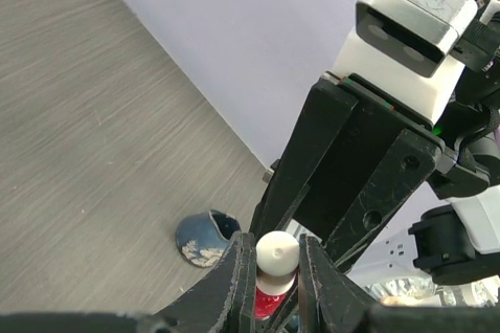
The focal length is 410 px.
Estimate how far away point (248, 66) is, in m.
0.842
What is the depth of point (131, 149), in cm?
69.3
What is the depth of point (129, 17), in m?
0.799
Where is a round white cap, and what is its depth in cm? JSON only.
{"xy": [277, 249], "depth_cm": 13.1}
